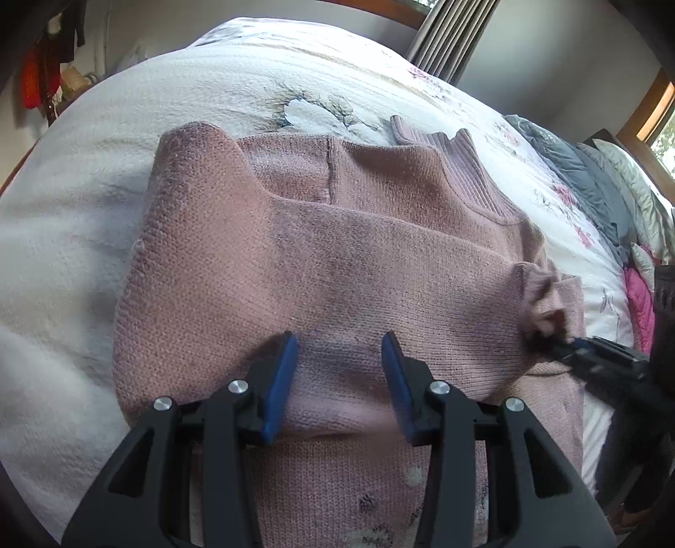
How far is it from the white floral bedspread at pixel x=312, y=110 over to the pink sweater at pixel x=321, y=253? Tell me briefly.
Answer:
Estimated: 16.9cm.
How far is it from point x=383, y=135 over to point x=234, y=87? Tell me briefly.
Answer:
Estimated: 16.7cm.
How far is it from point x=355, y=114 over to point x=424, y=192? Tell me briefly.
Answer:
Estimated: 14.2cm.
How far is it from point x=327, y=73 over to point x=541, y=382? Tell me briefly.
Answer:
Estimated: 47.6cm.
Does the pink sweater at pixel x=321, y=253 lie farther from the camera than the white floral bedspread at pixel x=312, y=110? Write 1 for yes and 0 for no.
Answer:
0
